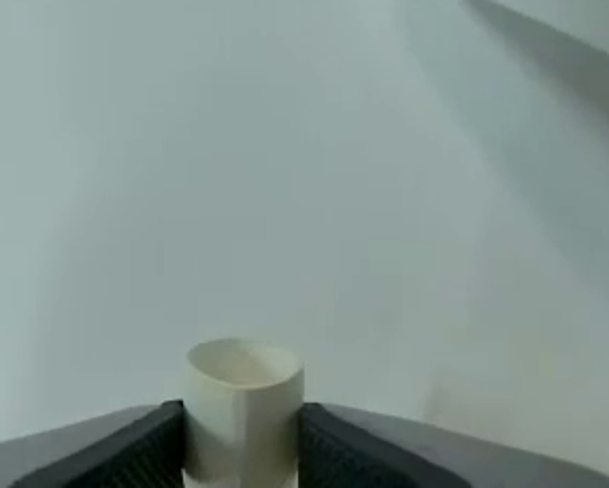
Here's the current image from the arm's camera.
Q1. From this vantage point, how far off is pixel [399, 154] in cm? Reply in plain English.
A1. The distance between the lens and pixel [399, 154] is 22.6 centimeters.

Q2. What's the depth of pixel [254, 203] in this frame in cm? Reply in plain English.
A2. In this image, the depth of pixel [254, 203] is roughly 22.2 centimeters.

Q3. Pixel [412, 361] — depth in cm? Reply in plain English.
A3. The camera's distance to pixel [412, 361] comes out to 19.9 centimeters.

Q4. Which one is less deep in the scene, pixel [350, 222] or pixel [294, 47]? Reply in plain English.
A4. When pixel [350, 222] and pixel [294, 47] are compared by distance to the camera, the closer is pixel [350, 222].

